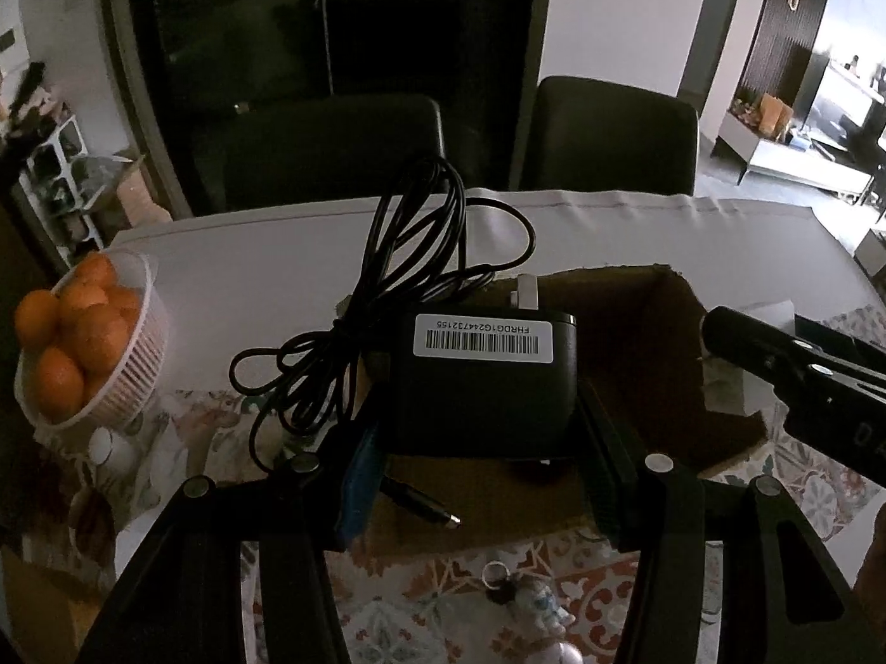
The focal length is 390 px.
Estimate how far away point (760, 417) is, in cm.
18.1
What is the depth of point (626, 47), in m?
1.123
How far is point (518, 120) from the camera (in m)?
1.283
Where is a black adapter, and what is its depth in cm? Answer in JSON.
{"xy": [479, 381], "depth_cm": 10.2}
